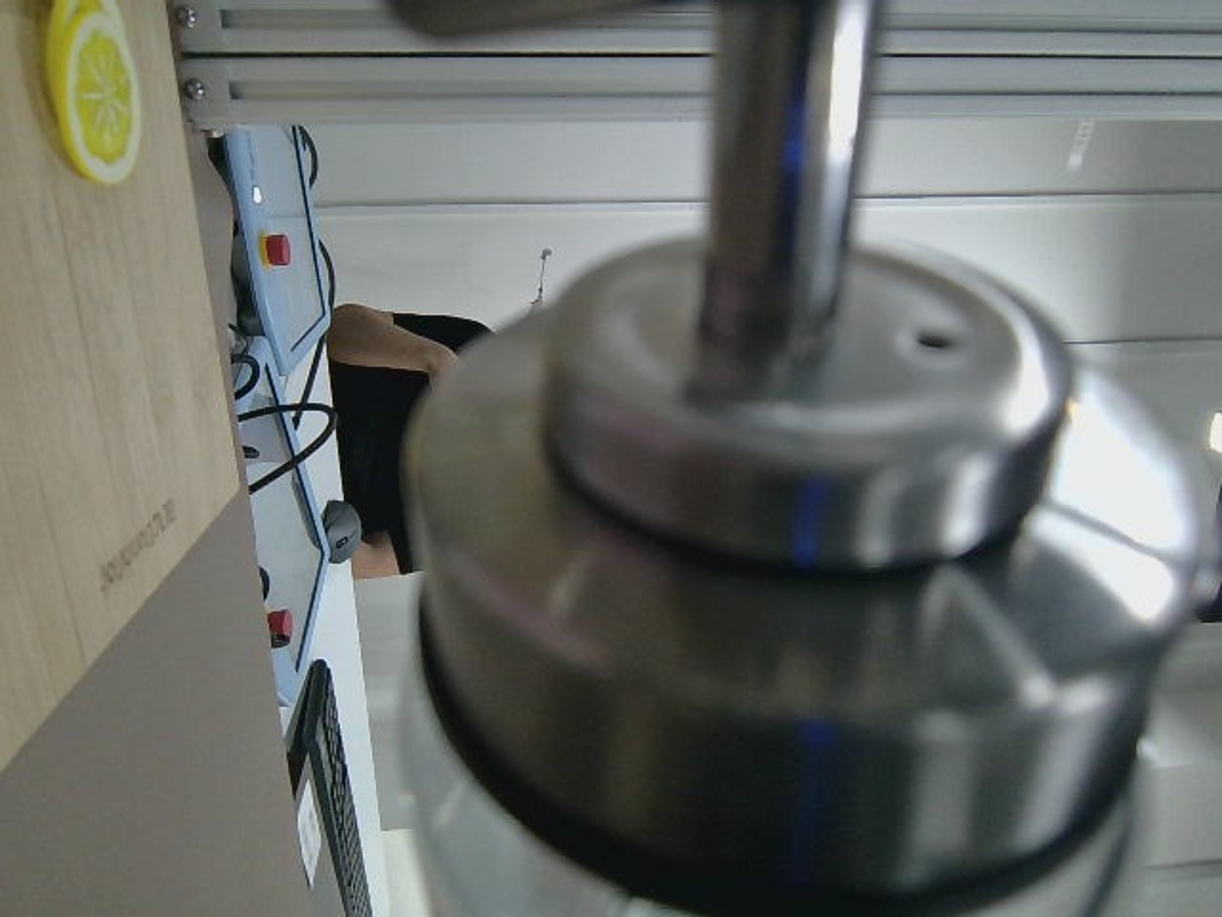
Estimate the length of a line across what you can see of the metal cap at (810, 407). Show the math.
Actual span ≈ 12.1 cm
Endpoints: (546, 395), (1059, 420)
Span in the image = √((1059 - 546)² + (420 - 395)²) = 514 px
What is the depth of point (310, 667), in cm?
102.6
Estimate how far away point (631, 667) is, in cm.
15.1
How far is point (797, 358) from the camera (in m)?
0.20
